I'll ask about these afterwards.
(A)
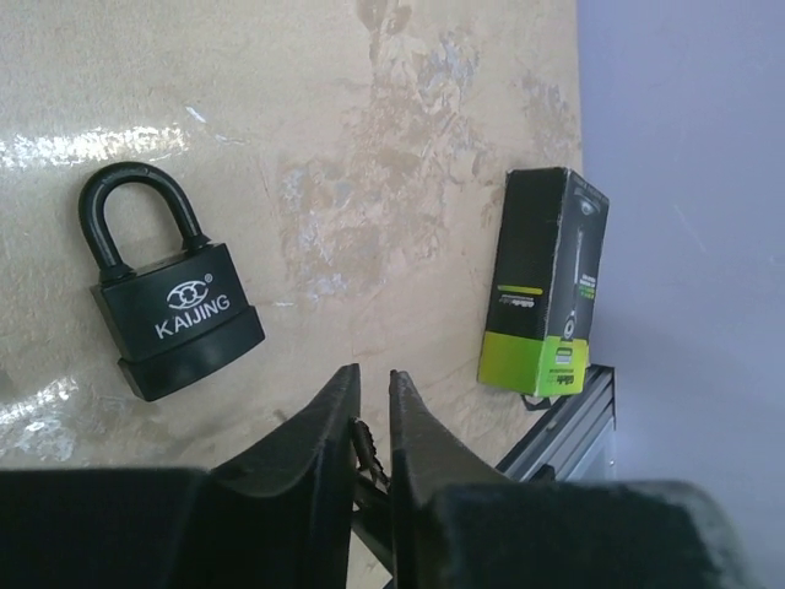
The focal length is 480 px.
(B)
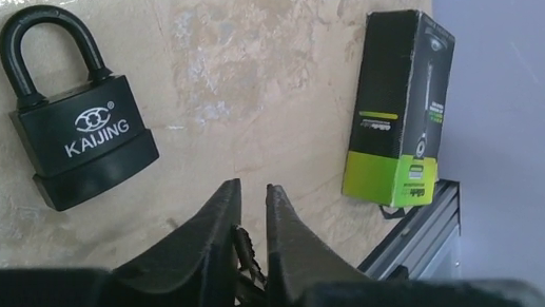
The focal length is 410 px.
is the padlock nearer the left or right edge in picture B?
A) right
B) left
B
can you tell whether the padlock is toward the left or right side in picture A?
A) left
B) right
A
